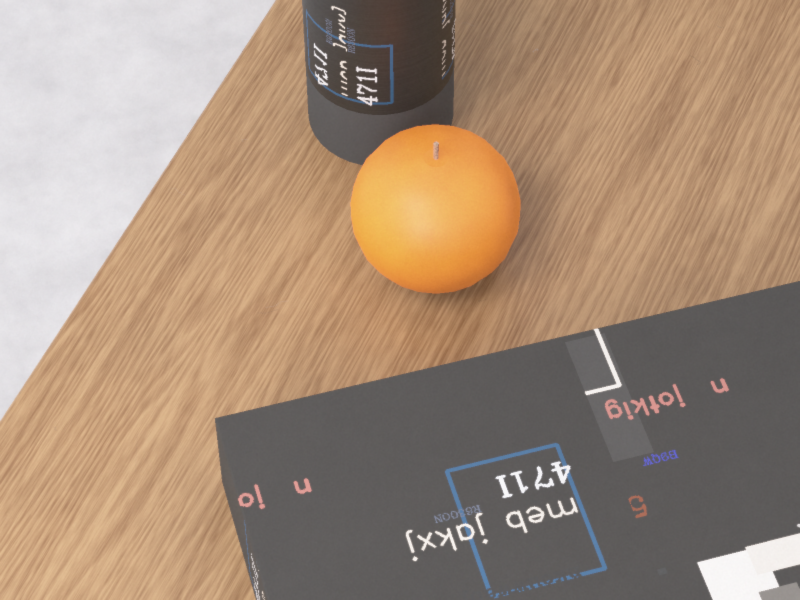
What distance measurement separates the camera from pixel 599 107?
128.4cm

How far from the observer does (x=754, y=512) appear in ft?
3.505

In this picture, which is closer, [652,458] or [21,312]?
[652,458]

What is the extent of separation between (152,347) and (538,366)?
0.649 ft

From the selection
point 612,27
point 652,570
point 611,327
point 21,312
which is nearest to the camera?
point 652,570

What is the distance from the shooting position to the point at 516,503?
3.517 feet

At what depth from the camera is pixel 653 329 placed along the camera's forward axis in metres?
1.129

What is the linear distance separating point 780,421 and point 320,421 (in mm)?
206

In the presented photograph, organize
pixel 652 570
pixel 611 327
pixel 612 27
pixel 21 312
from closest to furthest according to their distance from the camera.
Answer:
pixel 652 570 < pixel 611 327 < pixel 612 27 < pixel 21 312

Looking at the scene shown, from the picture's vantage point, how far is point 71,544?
1124 millimetres

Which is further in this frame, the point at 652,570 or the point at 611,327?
the point at 611,327

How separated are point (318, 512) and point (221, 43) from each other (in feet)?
5.162

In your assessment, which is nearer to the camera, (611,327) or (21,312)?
(611,327)

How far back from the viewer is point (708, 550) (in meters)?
1.057

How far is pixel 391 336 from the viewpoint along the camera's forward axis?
3.919 ft

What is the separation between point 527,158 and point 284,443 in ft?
0.815

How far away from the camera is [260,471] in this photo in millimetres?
1083

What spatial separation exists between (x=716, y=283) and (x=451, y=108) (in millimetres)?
167

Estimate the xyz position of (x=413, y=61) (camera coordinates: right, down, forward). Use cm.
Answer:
(0.7, -11.7, 120.3)

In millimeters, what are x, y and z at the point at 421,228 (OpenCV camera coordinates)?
(10, -34, 1155)

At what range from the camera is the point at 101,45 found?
2592 millimetres

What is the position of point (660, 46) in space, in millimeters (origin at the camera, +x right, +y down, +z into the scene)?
(139, -135, 1311)

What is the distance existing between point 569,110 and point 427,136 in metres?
0.134
